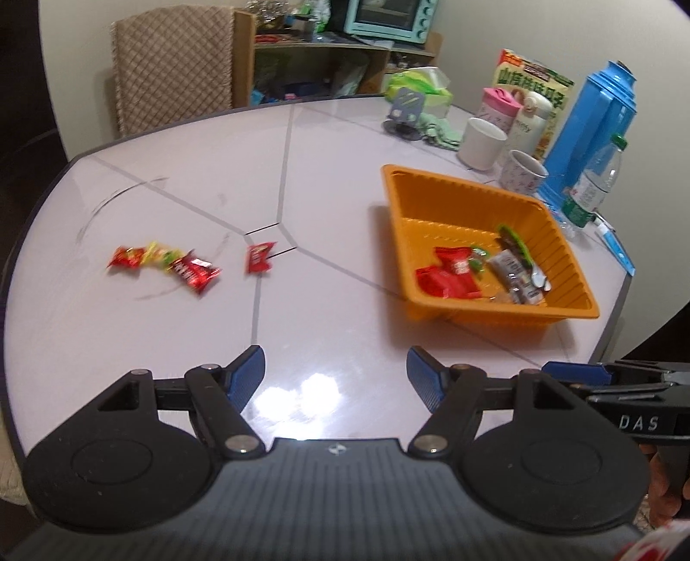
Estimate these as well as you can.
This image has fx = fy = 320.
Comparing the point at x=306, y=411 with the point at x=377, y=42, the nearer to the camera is the point at x=306, y=411.
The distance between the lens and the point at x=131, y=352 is 10.2 inches.
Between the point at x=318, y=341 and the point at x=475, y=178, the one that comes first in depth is the point at x=318, y=341.
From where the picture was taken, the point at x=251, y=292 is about 12.9 inches away.
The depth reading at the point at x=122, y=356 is 10.0 inches.
